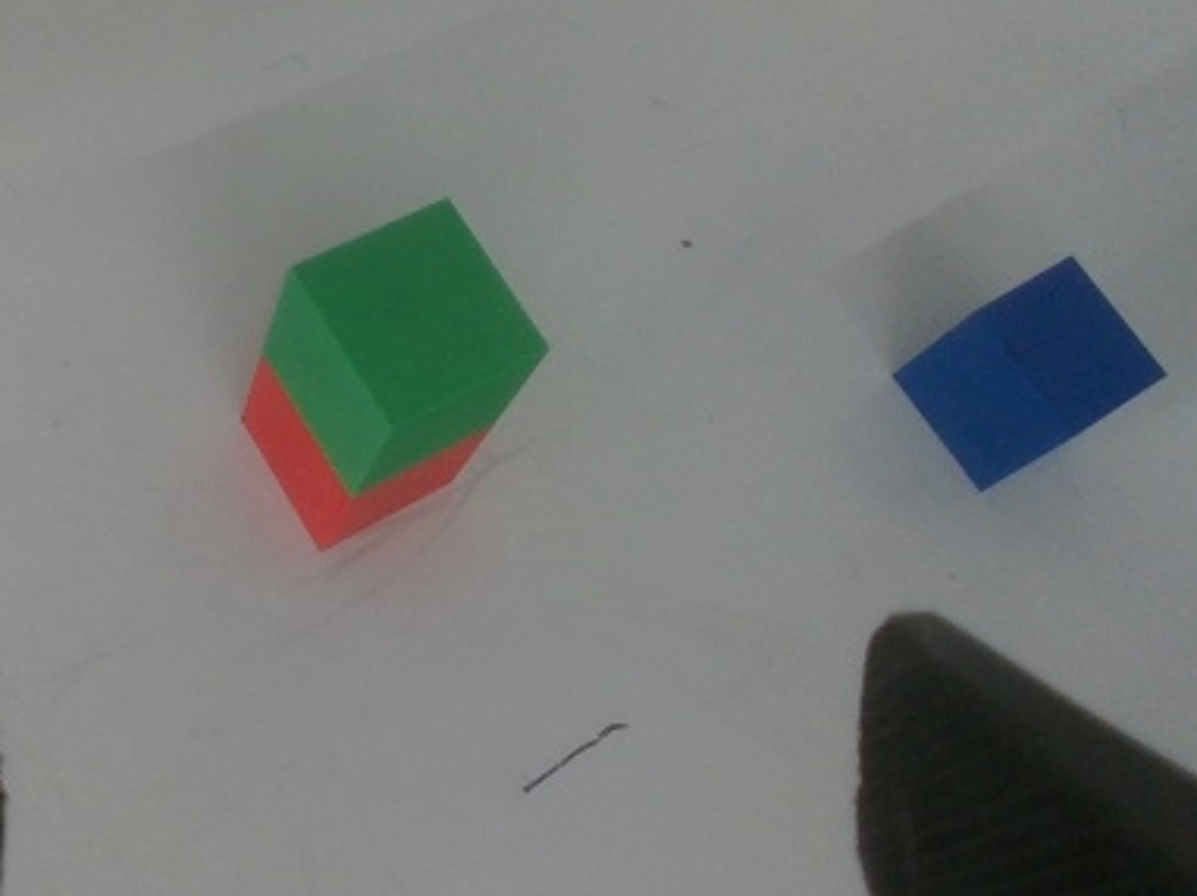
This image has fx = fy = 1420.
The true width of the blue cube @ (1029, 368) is 4.8 cm.
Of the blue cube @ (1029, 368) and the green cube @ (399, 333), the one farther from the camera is the blue cube.
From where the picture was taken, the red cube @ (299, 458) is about 40.2 cm away.
